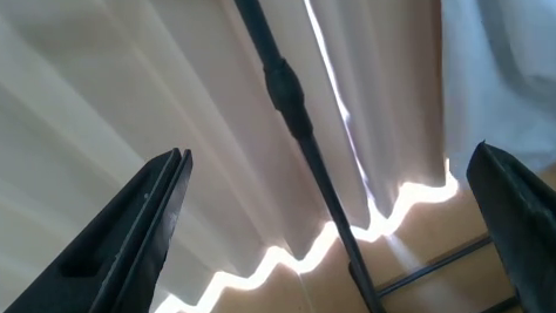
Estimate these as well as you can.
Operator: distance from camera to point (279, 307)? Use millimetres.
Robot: Approx. 1039 millimetres
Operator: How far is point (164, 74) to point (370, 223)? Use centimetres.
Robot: Approx. 65.9 centimetres
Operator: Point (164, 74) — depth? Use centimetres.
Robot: Approx. 56.9 centimetres
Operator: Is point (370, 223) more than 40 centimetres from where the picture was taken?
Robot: Yes
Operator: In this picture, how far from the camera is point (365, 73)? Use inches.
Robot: Approx. 25.6 inches
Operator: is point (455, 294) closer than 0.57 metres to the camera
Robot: No
